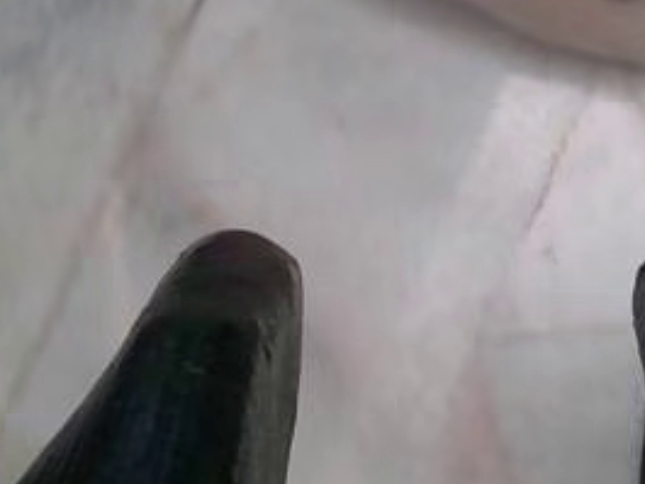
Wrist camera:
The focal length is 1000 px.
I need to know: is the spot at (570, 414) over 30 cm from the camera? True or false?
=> True.
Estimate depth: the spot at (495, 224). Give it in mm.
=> 633 mm.
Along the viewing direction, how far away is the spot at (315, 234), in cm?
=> 65.1 cm.
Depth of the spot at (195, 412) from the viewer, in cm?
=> Its depth is about 6.7 cm.
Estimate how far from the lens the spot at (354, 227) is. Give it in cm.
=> Close to 64.7 cm.
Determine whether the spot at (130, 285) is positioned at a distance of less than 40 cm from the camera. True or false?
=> False.
